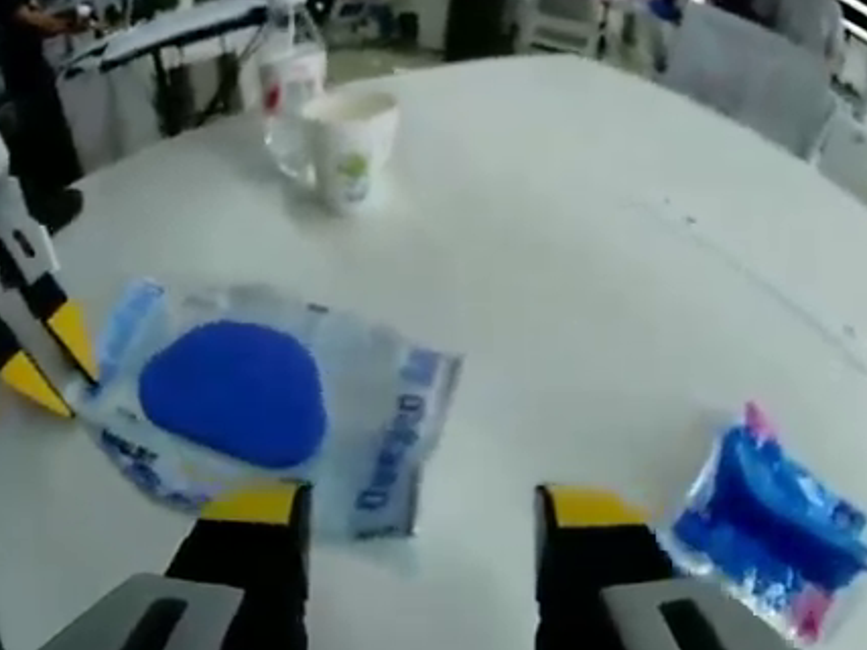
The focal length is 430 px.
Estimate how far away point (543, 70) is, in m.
0.716
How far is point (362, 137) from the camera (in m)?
0.277
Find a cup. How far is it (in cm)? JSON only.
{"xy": [352, 122], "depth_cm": 26.7}
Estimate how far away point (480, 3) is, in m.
2.830
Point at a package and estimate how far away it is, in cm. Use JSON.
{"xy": [388, 386], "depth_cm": 21.4}
